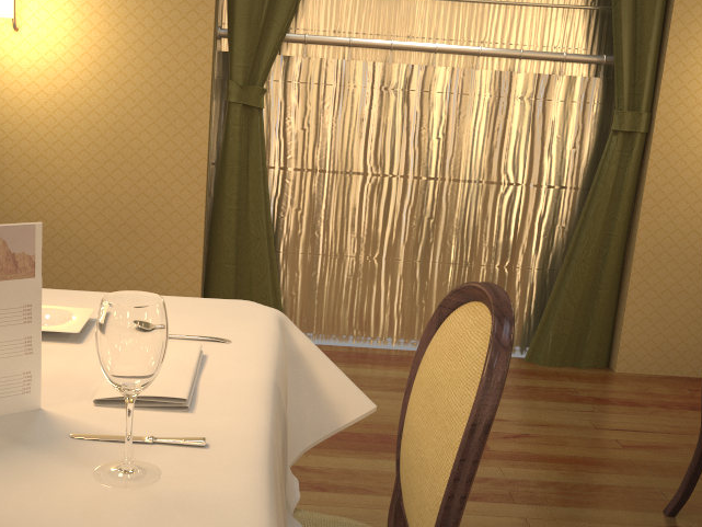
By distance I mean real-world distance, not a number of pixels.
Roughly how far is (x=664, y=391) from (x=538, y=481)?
1.25m

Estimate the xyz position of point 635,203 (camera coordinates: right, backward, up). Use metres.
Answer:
(1.22, -4.28, 0.26)

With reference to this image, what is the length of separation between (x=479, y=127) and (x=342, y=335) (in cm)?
110

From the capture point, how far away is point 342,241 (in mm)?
4335

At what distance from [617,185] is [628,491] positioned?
5.05 feet

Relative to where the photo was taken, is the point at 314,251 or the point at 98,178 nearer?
the point at 98,178

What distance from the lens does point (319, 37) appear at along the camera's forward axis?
163 inches

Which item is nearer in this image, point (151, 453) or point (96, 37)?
point (151, 453)

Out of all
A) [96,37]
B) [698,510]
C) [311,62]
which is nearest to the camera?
[698,510]

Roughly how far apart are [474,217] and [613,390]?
946 millimetres

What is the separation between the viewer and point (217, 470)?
48.5 inches

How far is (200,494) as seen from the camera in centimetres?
116

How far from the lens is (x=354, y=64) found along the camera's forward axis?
4180 millimetres

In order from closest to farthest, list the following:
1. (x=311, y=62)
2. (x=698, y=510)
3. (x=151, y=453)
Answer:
(x=151, y=453)
(x=698, y=510)
(x=311, y=62)

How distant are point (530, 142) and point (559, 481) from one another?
1693mm

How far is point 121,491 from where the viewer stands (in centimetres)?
115

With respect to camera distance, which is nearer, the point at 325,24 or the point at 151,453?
the point at 151,453

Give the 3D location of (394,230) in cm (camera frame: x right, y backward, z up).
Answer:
(19, -435, 15)

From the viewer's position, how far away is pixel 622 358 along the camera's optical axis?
14.3ft

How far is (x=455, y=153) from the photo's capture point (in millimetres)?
4290

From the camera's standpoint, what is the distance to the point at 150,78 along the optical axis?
3947 millimetres

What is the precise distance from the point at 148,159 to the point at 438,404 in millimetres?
2767

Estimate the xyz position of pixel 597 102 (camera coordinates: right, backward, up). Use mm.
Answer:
(1056, -4283, 691)
